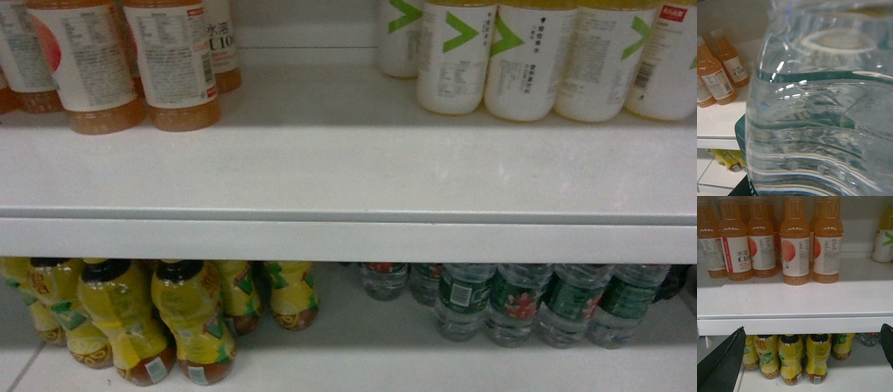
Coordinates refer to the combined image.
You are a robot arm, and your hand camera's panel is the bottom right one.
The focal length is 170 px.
the orange drink bottles seen at (743, 240) side relative to gripper (left/right): Left
remaining gripper advance to the orange drink bottles seen at (743, 240): 0.32 metres
